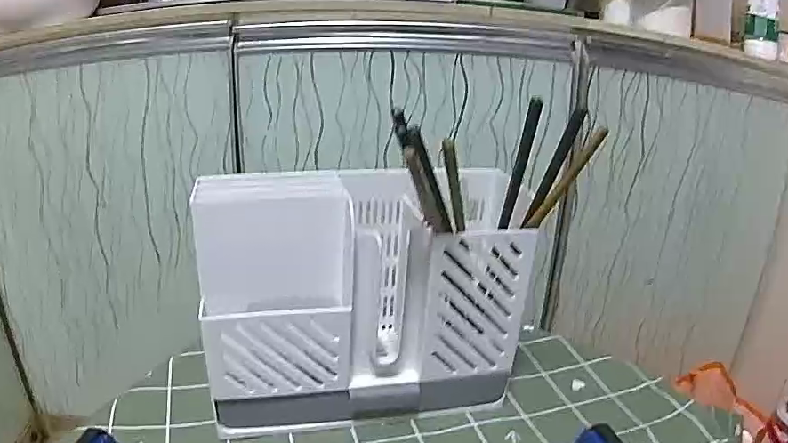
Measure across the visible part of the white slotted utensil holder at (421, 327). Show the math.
Actual span ~ 18.7 cm
Edges: (361, 170), (379, 413)
Span in the image = sqrt((379 - 361)**2 + (413 - 170)**2) = 244 px
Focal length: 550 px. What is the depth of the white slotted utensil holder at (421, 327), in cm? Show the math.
Distance = focal length * actual span / span in the image = 550 * 18.7 / 244 = 42.2 cm
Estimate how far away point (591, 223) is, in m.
0.722
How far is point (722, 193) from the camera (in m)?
0.693
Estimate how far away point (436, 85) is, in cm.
66.0
